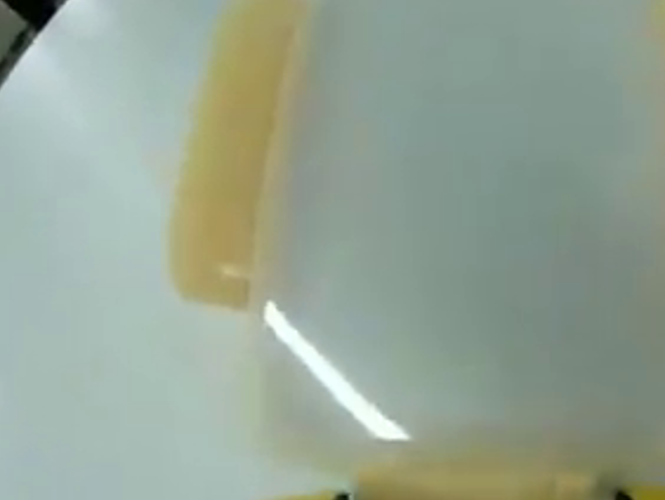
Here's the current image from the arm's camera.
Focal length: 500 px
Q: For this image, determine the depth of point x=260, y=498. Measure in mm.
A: 146
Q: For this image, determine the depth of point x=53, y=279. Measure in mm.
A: 209
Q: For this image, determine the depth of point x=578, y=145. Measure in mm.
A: 138
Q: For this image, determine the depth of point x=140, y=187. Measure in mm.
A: 198
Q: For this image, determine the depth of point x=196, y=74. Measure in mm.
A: 205
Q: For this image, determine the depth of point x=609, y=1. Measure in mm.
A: 147
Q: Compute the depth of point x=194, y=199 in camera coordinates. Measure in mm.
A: 162
